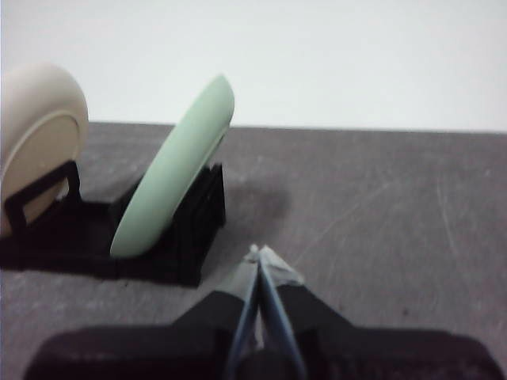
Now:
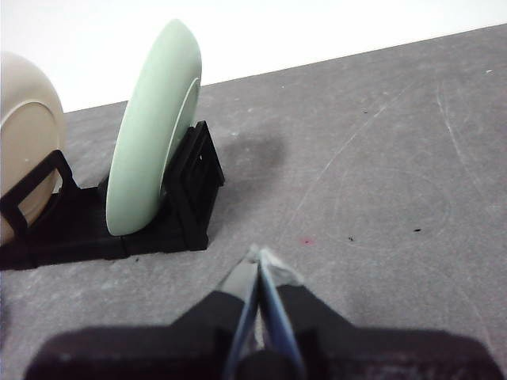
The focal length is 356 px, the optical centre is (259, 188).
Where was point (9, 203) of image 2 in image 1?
[16, 203]
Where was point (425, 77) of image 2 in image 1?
[428, 166]
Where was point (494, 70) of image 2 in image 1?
[493, 174]
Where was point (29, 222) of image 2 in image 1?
[27, 224]
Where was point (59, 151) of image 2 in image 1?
[74, 162]
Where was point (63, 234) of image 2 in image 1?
[56, 243]
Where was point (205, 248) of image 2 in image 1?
[196, 286]
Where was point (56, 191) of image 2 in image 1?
[59, 198]
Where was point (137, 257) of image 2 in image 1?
[126, 282]
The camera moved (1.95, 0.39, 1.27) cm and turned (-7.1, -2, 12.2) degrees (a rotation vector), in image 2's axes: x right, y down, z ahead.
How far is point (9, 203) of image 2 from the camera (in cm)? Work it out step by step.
Match in image 1: (16, 203)
Lens distortion: small
With the camera's turn undone = (16, 203) rotated by (7.1, 2, -12.2) degrees = (39, 208)
Shift in x = 39 - 9 = 30 px
Pixels from centre = 39 - 259 = -220 px
Depth = (focal length · move right - pixels from centre · move ahead) / shift = (356 · 1.95 - (-220) · 1.27) / 30 = (694.2 - (-279.4)) / 30 = 973.6 / 30 = 32.5 cm
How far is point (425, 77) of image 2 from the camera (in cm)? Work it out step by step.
Match in image 1: (428, 166)
Lens distortion: small
With the camera's turn undone = (428, 166) rotated by (7.1, 2, -12.2) degrees = (434, 82)
Shift in x = 434 - 425 = 9 px, too small to triangulate
Depth by eye ≈ 53.8 cm
